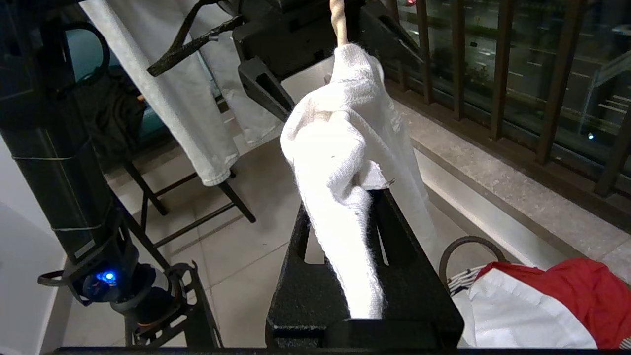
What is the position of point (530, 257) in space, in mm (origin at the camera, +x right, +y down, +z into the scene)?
(525, 197, 775)

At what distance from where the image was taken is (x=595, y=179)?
634 millimetres

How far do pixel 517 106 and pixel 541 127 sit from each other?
0.072 m

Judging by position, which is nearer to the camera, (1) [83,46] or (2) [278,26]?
(2) [278,26]

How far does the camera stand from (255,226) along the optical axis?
4.198 ft

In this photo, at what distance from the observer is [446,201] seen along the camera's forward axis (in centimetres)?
105.6

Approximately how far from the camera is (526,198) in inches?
28.39

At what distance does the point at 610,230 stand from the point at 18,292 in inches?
55.89

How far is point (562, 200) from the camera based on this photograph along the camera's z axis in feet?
2.242

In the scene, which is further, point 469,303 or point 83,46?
point 83,46

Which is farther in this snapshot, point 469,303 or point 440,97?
point 440,97

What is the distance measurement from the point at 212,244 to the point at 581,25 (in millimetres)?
1250

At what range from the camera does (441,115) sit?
96.6cm

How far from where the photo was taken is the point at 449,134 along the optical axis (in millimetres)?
949

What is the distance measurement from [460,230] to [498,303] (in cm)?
54.3

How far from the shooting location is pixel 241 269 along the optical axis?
113.2 cm

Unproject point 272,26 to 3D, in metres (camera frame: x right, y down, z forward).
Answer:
(-0.034, -0.116, 0.243)

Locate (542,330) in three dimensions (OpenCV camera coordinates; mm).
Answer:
(321, 218, 447)

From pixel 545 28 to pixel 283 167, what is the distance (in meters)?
1.145

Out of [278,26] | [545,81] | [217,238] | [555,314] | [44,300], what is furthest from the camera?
[217,238]

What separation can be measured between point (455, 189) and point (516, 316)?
1.781ft

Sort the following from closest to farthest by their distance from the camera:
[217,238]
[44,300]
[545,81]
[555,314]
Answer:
[555,314], [545,81], [44,300], [217,238]

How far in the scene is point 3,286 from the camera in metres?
0.822
